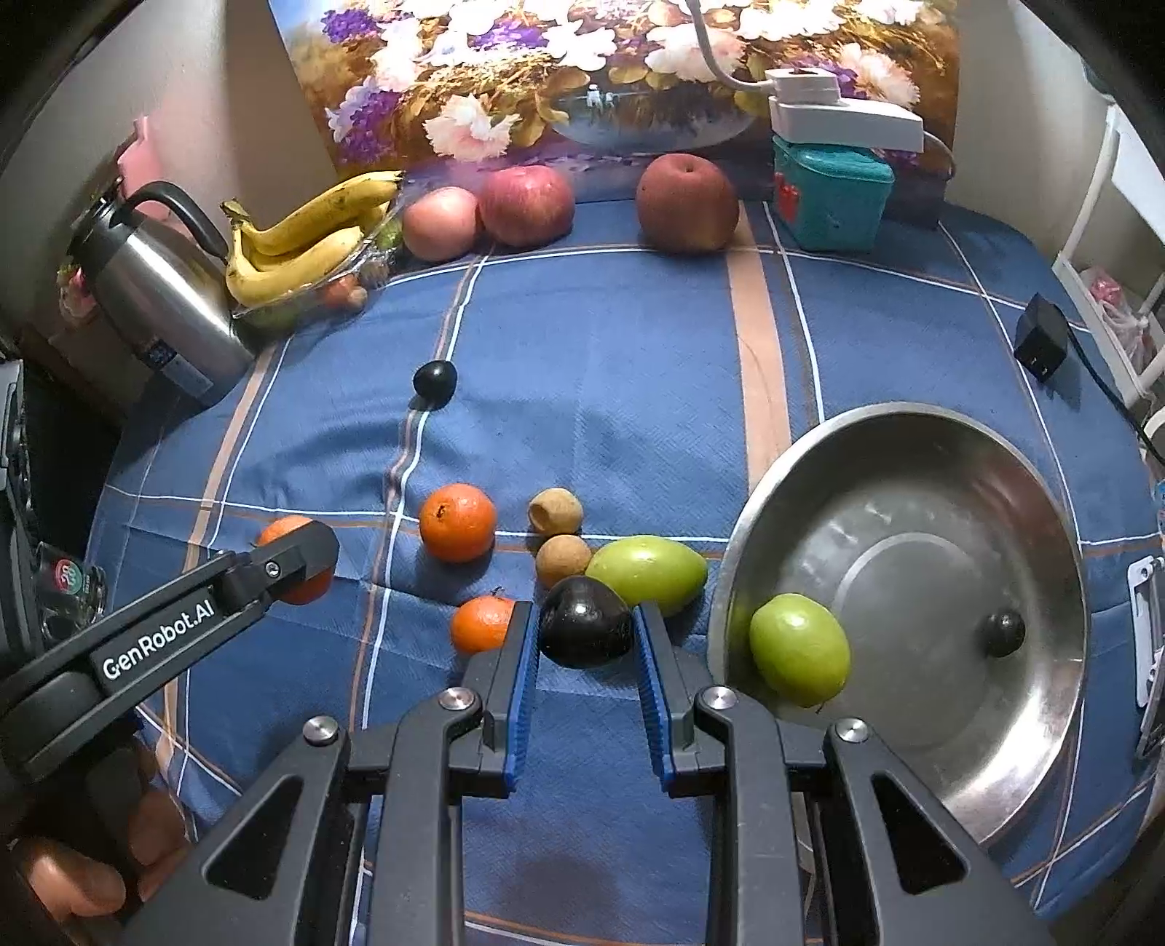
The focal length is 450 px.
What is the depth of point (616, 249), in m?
0.303
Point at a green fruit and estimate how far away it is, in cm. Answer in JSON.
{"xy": [799, 648], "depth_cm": 15.2}
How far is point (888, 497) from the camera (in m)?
0.197
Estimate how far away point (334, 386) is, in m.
0.308
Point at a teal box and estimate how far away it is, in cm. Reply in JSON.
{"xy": [830, 192], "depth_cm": 22.2}
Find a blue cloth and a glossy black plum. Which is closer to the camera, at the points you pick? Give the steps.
Blue cloth: at (598, 379), depth: about 25.4 cm
Glossy black plum: at (585, 621), depth: about 11.6 cm
Compare the depths: 11.6 < 25.4
Closer to the camera: glossy black plum
